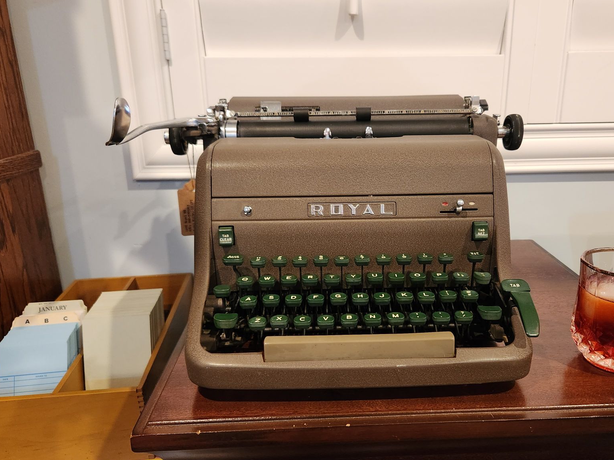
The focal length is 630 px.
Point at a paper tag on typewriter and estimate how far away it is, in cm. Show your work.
Position in the image: (186, 208)
Edge pixels: (186, 181), (186, 235)
Apparent size = 235 - 181 = 54 px
Real size: about 6.8 cm
Distance from the camera = focal length * real size / apparent size = 630 * 6.8 / 54 = 79.3 cm
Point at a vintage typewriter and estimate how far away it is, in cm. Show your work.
Position in the image: (352, 242)
Edge pixels: (110, 140), (528, 287)
Apparent size = sqrt((528 - 110)^2 + (287 - 140)^2) = 443 px
Real size: about 41.4 cm
Distance from the camera = focal length * real size / apparent size = 630 * 41.4 / 443 = 58.9 cm
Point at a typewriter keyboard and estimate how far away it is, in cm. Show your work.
Position in the image: (354, 299)
Edge pixels: (206, 302), (526, 287)
Apparent size = sqrt((526 - 206)^2 + (302 - 287)^2) = 320 px
Real size: about 28.6 cm
Distance from the camera = focal length * real size / apparent size = 630 * 28.6 / 320 = 56.3 cm
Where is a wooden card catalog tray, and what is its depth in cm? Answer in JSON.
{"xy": [73, 405], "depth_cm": 70.7}
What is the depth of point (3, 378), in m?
0.735
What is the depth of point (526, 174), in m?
0.950
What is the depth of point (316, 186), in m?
0.595
